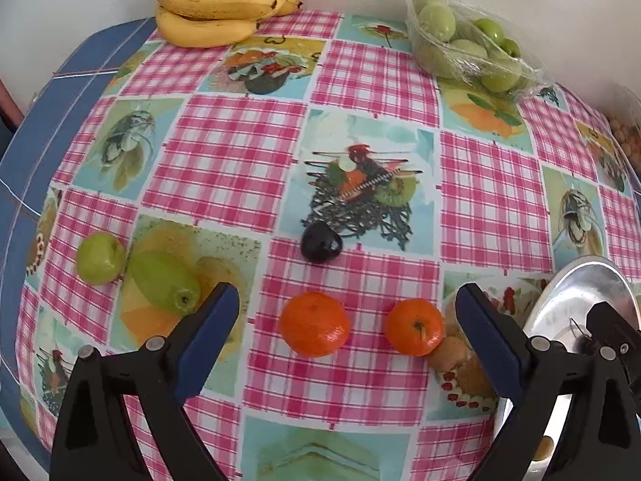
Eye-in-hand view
width (the dark plum) (cm): 2.6
the dark plum observed depth (cm): 17.4
d(the small brown fruit at (451,352), the dark plum at (321,244)) (cm): 11.0
